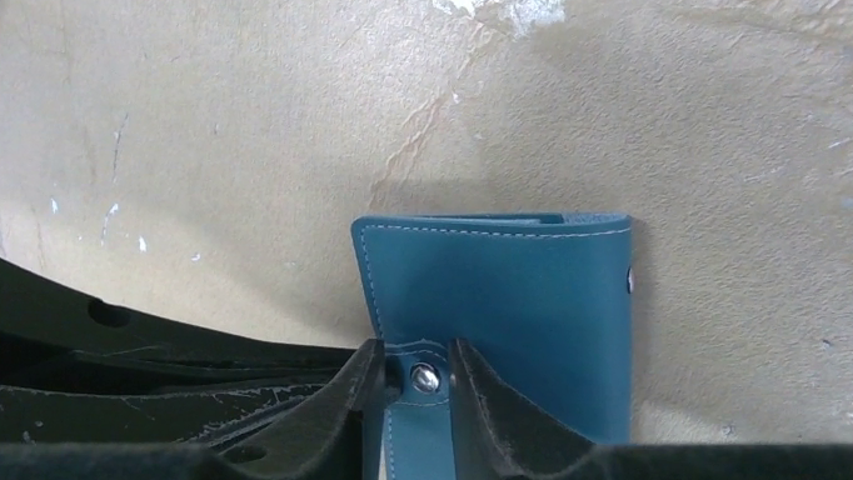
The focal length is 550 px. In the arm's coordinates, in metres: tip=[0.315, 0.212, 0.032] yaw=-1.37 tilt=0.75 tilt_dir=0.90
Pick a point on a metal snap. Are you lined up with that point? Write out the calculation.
Metal snap: at (424, 378)
Going straight down, the gripper lands at: (429, 338)
Gap right in the picture ≈ 0.000 m
Gap up in the picture ≈ -0.012 m
Picture right, in the arm's axes = (cos(yaw), sin(yaw)) = (cos(-1.37), sin(-1.37)) = (0.199, -0.980)
Picture up, in the arm's axes = (-sin(yaw), cos(yaw)) = (0.980, 0.199)
Move = gap right · picture right + gap up · picture up = 0.000 · (0.199, -0.980) + (-0.012) · (0.980, 0.199) = (-0.012, -0.002) m
New position = tip + move = (0.315, 0.212) + (-0.012, -0.002) = (0.303, 0.210) m
Length of the move = √((-0.012)² + (-0.002)²) = 0.012 m
Lined up (within 0.02 m)? 0.012 < 0.02, so yes
